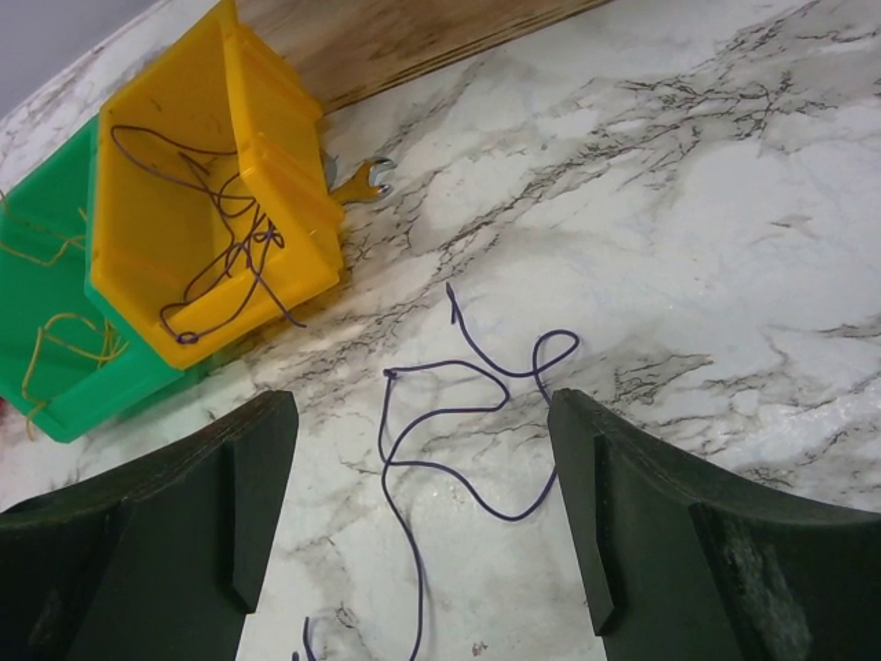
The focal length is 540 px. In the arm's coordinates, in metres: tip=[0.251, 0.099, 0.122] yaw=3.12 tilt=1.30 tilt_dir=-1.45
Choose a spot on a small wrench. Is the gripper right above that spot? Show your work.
Small wrench: at (362, 189)
Spot straight below the gripper: (543, 460)
Gap right in the picture ≈ -0.099 m
Gap up in the picture ≈ 0.174 m
Picture right, in the arm's axes = (cos(yaw), sin(yaw)) = (cos(3.12), sin(3.12)) = (-1.000, 0.022)
Picture up, in the arm's axes = (-sin(yaw), cos(yaw)) = (-0.022, -1.000)
Move = gap right × picture right + gap up × picture up = -0.099 × (-1.000, 0.022) + 0.174 × (-0.022, -1.000) = (0.095, -0.176) m
Goal = tip + move = (0.251, 0.099) + (0.095, -0.176) = (0.346, -0.077) m
Length of the move = √(0.095² + (-0.176)²) = 0.200 m
Lined up (within 0.02 m)? 0.200 ≥ 0.02, so no
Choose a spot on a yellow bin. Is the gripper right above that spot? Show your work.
Yellow bin: at (179, 230)
Spot straight below the gripper: (543, 460)
Gap right in the picture ≈ -0.215 m
Gap up in the picture ≈ 0.158 m
Picture right, in the arm's axes = (cos(yaw), sin(yaw)) = (cos(3.12), sin(3.12)) = (-1.000, 0.022)
Picture up, in the arm's axes = (-sin(yaw), cos(yaw)) = (-0.022, -1.000)
Move = gap right × picture right + gap up × picture up = -0.215 × (-1.000, 0.022) + 0.158 × (-0.022, -1.000) = (0.212, -0.163) m
Goal = tip + move = (0.251, 0.099) + (0.212, -0.163) = (0.463, -0.064) m
Length of the move = √(0.212² + (-0.163)²) = 0.267 m
Lined up (within 0.02 m)? 0.267 ≥ 0.02, so no
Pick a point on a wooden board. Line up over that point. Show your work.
Wooden board: at (353, 48)
Spot straight below the gripper: (543, 460)
Gap right in the picture ≈ -0.103 m
Gap up in the picture ≈ 0.285 m
Picture right, in the arm's axes = (cos(yaw), sin(yaw)) = (cos(3.12), sin(3.12)) = (-1.000, 0.022)
Picture up, in the arm's axes = (-sin(yaw), cos(yaw)) = (-0.022, -1.000)
Move = gap right × picture right + gap up × picture up = -0.103 × (-1.000, 0.022) + 0.285 × (-0.022, -1.000) = (0.097, -0.287) m
Goal = tip + move = (0.251, 0.099) + (0.097, -0.287) = (0.348, -0.188) m
Length of the move = √(0.097² + (-0.287)²) = 0.303 m
Lined up already (within 0.02 m)? 0.303 ≥ 0.02, so no
